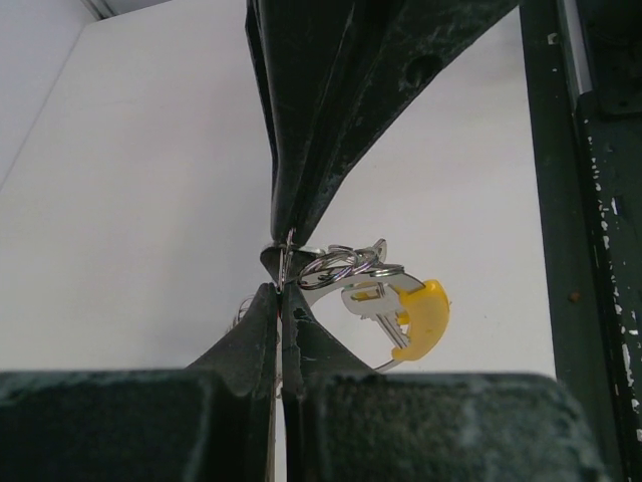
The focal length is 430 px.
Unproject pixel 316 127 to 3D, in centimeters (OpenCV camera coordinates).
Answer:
(-0.1, -2.9, 11.2)

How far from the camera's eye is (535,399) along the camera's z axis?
0.03 meters

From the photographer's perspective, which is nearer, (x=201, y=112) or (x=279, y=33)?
(x=279, y=33)

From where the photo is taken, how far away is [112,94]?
2.065 feet

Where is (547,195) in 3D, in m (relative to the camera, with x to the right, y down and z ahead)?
(0.188, -0.038, 0.377)

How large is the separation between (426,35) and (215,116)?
1.593 feet

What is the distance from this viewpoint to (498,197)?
0.38 metres

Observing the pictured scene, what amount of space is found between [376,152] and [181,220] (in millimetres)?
224

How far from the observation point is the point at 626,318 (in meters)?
0.31

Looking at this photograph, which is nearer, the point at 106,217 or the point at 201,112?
the point at 106,217

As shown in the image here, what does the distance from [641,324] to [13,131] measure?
0.79 m

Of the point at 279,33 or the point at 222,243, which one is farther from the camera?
the point at 222,243

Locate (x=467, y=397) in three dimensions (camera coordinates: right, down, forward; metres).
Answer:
(0.011, 0.012, 0.033)

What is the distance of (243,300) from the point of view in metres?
0.40

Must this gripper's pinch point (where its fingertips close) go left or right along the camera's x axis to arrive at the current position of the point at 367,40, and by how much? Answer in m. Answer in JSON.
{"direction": "right", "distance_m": 0.024}

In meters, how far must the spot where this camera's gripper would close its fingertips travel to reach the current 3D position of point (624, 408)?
0.27

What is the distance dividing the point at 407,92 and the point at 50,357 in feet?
1.58

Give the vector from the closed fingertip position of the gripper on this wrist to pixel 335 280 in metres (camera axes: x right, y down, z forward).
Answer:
(0.019, -0.005, 0.002)

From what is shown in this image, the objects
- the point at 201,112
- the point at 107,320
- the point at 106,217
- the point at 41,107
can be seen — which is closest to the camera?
the point at 107,320

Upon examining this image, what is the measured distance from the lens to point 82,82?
67.2 cm

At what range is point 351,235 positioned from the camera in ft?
1.32

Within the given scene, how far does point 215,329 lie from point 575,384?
0.945 feet

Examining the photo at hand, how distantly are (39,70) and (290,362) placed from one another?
31.64 inches

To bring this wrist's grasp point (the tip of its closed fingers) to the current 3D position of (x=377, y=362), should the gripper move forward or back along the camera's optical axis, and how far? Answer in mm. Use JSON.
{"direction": "forward", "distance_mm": 196}

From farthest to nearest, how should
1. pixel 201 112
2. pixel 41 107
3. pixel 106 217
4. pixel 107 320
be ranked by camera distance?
pixel 41 107 → pixel 201 112 → pixel 106 217 → pixel 107 320

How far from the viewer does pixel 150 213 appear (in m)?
0.49

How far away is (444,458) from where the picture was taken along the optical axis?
0.100 ft
